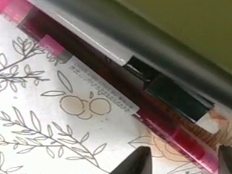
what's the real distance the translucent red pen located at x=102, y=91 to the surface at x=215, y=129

4.8 cm

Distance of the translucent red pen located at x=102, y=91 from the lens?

14.0 cm

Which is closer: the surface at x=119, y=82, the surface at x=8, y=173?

the surface at x=119, y=82

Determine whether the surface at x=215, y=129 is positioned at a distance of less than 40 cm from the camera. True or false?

true

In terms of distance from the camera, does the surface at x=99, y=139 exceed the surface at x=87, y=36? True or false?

true

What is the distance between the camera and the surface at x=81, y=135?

15.7 cm

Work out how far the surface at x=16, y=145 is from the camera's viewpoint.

16.3 cm

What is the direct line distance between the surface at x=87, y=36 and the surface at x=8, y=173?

8.2 cm

